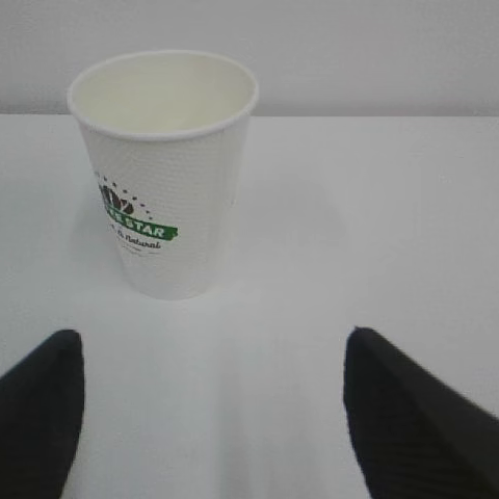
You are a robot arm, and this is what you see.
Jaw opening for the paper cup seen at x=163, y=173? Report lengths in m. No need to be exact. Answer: About 0.07 meters.
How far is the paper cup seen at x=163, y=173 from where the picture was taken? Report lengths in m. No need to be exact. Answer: About 0.22 meters.
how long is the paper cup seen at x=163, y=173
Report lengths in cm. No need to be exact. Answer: About 11 centimeters.
